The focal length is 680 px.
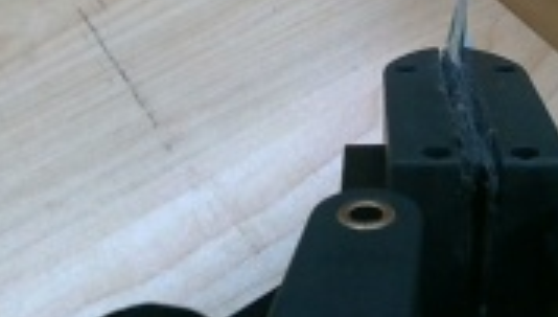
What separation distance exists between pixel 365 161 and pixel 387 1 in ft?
0.524

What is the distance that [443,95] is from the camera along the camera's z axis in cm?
10.8

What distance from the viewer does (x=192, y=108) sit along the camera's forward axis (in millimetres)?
237

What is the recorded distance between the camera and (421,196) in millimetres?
87

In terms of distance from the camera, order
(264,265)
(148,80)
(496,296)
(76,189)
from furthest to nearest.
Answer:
(148,80) → (76,189) → (264,265) → (496,296)

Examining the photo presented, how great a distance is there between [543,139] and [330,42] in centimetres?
16.5

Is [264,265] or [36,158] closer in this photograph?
[264,265]

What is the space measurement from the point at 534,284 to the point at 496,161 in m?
0.017

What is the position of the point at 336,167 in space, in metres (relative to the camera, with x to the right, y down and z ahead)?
(0.019, 0.003, 0.219)

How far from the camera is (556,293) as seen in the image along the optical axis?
0.081 meters

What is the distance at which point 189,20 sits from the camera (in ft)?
0.849

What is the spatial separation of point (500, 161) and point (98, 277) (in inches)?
5.96

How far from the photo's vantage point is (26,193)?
0.226 meters

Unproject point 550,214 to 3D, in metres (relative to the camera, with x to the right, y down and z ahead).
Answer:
(0.035, 0.007, 0.084)

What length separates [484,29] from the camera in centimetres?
24.4

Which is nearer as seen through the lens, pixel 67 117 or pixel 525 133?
pixel 525 133

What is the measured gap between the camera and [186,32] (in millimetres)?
256
